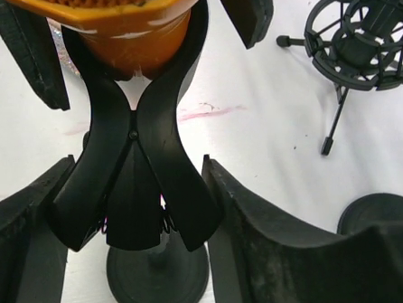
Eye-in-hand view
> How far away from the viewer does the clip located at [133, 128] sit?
Measured from the camera, the clip located at [133, 128] is 10.6 cm away.
